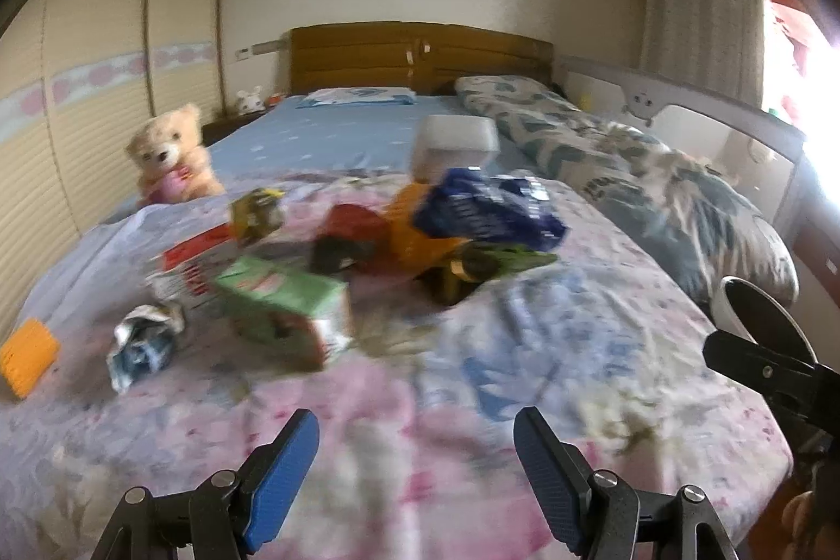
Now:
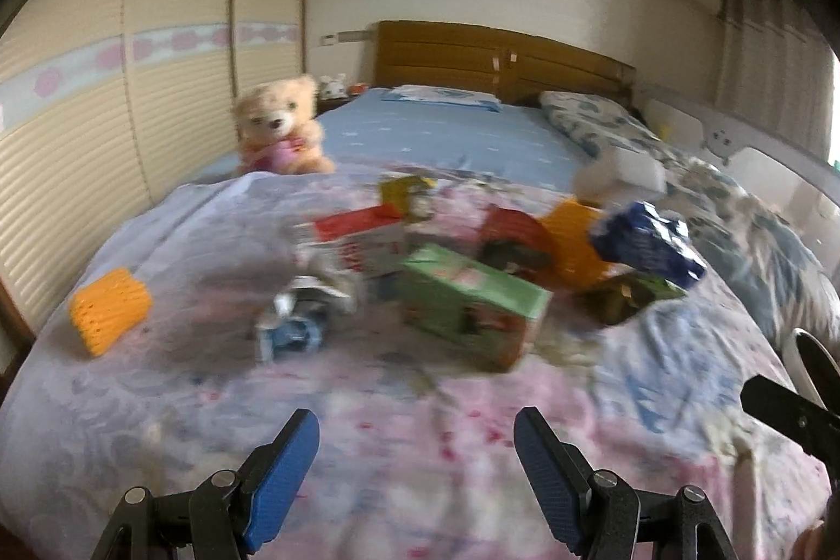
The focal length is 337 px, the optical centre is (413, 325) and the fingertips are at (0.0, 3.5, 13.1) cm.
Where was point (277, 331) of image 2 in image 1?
[124, 358]
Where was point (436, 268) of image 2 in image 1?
[241, 279]
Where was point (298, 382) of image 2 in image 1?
[149, 399]
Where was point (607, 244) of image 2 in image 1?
[426, 219]
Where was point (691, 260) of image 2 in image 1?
[544, 219]
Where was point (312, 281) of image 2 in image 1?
[144, 310]
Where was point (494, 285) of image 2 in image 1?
[288, 288]
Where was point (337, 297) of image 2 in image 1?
[164, 320]
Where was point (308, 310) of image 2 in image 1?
[156, 335]
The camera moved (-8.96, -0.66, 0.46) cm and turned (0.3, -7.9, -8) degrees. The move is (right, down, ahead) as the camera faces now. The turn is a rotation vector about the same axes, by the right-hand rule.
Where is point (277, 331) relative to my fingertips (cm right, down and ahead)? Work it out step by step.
Match in image 1: (124, 358)
Lens distortion: too large to triangulate
Estimated depth ≈ 17.7 cm
Right of the camera ≈ -7.6 cm
Down from the camera ≈ 0.3 cm
From the fingertips = (right, down, depth) − fingertips = (-7.6, 0.3, 17.7) − (0.0, 3.5, 13.1) = (-7.6, -3.2, 4.6) cm
If I closed now, would that point be between the fingertips? no
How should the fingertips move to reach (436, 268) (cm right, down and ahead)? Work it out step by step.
Match in image 1: (241, 279)
Lens distortion: too large to triangulate
Estimated depth ≈ 19.8 cm
Right of the camera = (x − centre x) × depth ÷ focal length = (436 − 413) × 19.8 ÷ 337 = 1.4 cm
Down from the camera = (y − centre y) × depth ÷ focal length = (268 − 325) × 19.8 ÷ 337 = -3.3 cm
From the fingertips = (right, down, depth) − fingertips = (1.4, -3.3, 19.8) − (0.0, 3.5, 13.1) = (1.4, -6.8, 6.7) cm
If I closed now, would that point be between the fingertips? no
